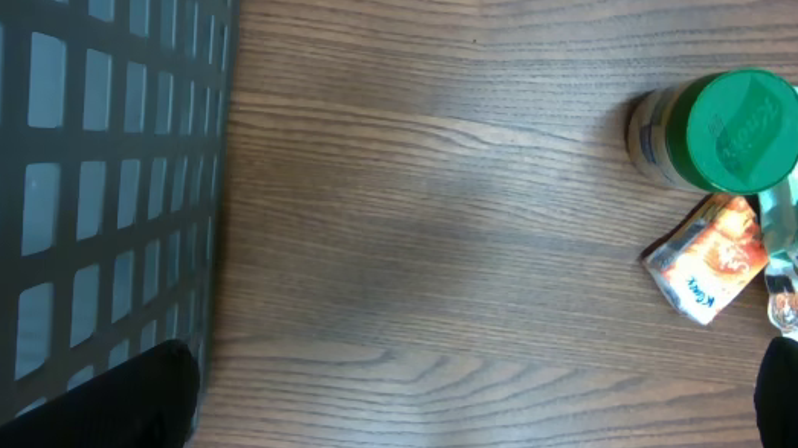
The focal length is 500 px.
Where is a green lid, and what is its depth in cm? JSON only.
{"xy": [736, 130], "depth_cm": 25.3}
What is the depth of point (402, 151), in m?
0.331
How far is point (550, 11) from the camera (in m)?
0.327
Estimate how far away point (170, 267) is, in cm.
24.6
